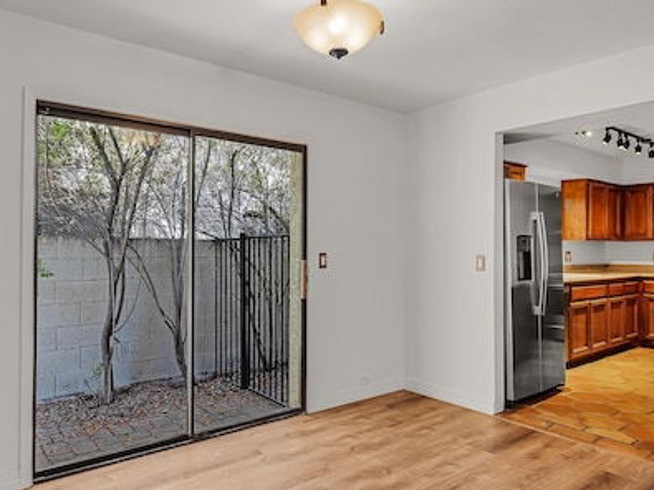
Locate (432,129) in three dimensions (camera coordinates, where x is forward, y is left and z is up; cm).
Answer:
(458, -94, 101)

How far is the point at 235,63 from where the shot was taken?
355cm

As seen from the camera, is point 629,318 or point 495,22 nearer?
point 495,22

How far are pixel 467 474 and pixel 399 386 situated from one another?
5.86 feet

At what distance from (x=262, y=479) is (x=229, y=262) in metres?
1.55

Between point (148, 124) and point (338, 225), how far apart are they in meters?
1.70

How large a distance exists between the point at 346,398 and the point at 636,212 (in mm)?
5148

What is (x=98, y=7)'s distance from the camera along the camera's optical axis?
2.74 m

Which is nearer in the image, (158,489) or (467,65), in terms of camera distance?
(158,489)

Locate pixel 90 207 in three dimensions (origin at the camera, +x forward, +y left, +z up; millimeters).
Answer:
(3130, 1445, 224)

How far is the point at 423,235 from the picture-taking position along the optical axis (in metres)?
4.64

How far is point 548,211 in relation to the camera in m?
4.67

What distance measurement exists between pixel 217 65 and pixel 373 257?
2021 mm

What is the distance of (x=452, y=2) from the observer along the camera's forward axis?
8.82ft

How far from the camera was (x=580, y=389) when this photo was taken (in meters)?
4.69

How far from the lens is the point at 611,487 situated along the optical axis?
9.10 ft

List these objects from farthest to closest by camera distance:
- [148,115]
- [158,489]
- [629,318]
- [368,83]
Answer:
[629,318] → [368,83] → [148,115] → [158,489]

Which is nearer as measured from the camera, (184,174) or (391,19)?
(391,19)

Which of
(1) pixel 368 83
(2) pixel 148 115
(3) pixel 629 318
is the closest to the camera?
(2) pixel 148 115

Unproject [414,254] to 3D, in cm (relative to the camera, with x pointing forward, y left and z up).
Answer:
(471, -80, -9)

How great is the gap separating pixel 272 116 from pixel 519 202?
216cm

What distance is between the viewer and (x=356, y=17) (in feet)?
7.60

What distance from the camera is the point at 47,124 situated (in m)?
2.98
